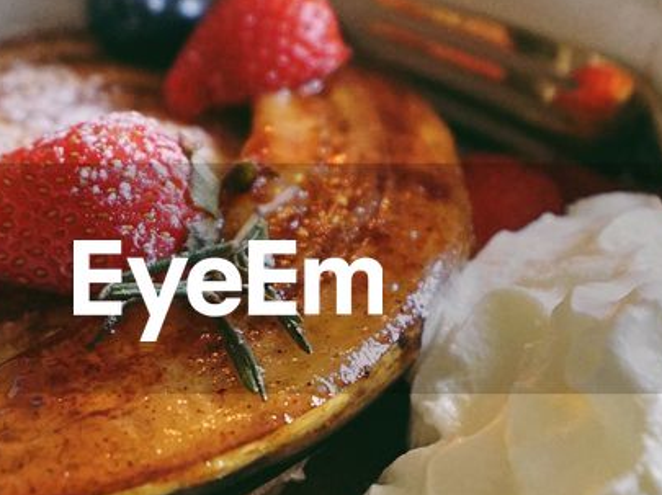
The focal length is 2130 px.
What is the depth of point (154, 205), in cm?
23.7
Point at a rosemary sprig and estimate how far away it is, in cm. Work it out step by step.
Pixel: (237, 260)
Edge pixels: (193, 170), (267, 394)
Span in the image = √((267 − 193)² + (394 − 170)²) = 236 px
Physical span ≈ 2.5 cm
Depth = focal length × physical span / span in the image = 2130 × 2.5 / 236 = 22.6 cm
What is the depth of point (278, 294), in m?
0.235
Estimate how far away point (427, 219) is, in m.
0.249
